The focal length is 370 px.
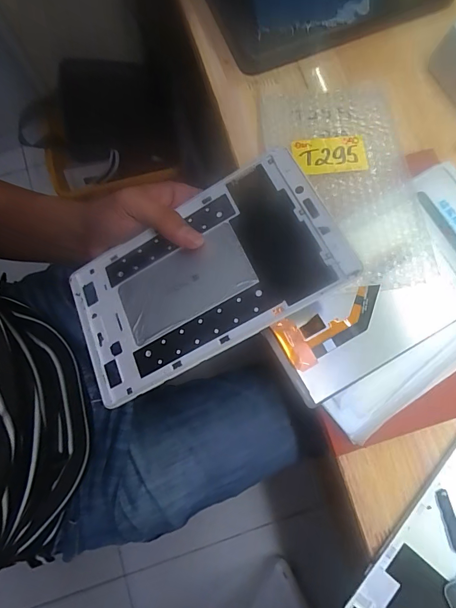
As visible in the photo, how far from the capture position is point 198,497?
443 millimetres

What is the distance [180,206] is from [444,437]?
0.301 m

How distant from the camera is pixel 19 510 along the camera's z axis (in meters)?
0.307

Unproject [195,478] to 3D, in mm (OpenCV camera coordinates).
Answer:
(-39, 208, 437)

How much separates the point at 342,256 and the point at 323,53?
285mm

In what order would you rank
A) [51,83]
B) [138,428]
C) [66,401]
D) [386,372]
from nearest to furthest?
[386,372] < [66,401] < [138,428] < [51,83]

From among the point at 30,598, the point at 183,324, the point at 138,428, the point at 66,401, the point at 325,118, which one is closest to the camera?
the point at 183,324

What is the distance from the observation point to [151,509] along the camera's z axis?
1.422 ft

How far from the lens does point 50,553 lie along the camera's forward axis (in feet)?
1.450

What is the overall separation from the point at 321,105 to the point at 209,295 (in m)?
0.247

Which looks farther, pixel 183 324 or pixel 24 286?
pixel 24 286

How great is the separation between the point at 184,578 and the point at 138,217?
992 millimetres

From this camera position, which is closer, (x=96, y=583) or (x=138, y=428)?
(x=138, y=428)

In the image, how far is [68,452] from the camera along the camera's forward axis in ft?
1.287

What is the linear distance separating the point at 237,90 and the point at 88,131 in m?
0.632

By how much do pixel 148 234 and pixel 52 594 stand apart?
3.471 ft

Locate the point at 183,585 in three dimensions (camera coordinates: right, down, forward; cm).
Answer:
(-11.1, 70.0, 91.4)

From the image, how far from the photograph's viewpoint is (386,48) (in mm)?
395

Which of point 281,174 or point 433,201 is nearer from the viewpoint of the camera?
point 281,174

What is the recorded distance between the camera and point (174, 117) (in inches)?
32.96

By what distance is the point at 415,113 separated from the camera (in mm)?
385

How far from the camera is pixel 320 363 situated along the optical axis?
12.54 inches

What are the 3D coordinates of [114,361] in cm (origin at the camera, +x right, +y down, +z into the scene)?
(-8.7, 4.4, 28.2)
